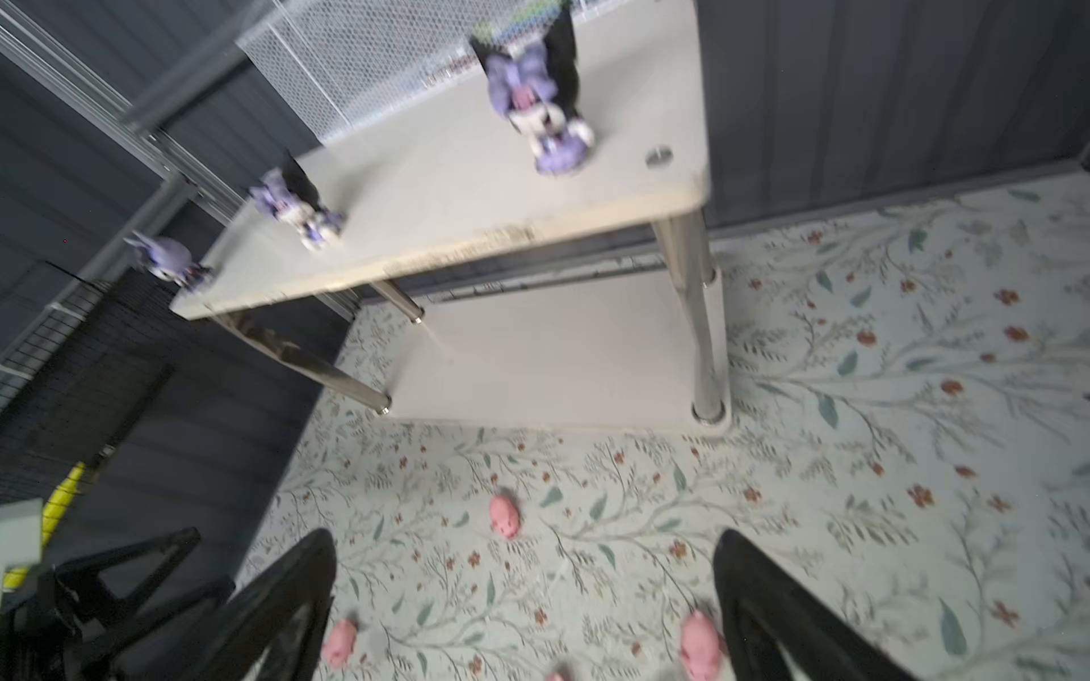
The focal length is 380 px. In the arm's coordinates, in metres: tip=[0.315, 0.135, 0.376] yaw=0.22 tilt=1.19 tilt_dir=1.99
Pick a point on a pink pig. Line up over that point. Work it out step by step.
Pink pig: pixel (501, 509)
Where the gripper would land: (690, 626)
Gap right in the image ≈ -0.191 m
Gap up in the image ≈ 0.113 m
Image right, in the arm's axes = (cos(yaw), sin(yaw)) = (cos(0.22), sin(0.22)) = (0.976, 0.218)
Image up, in the arm's axes = (-sin(yaw), cos(yaw)) = (-0.218, 0.976)
Move = gap right · image right + gap up · image up = -0.191 · (0.976, 0.218) + 0.113 · (-0.218, 0.976) = (-0.211, 0.069) m
Goal = tip + move = (0.315, 0.135) + (-0.211, 0.069) = (0.104, 0.204) m
Distance to move = √((-0.211)² + 0.069²) = 0.222 m
Lined up already (within 0.02 m)? 0.222 ≥ 0.02, so no
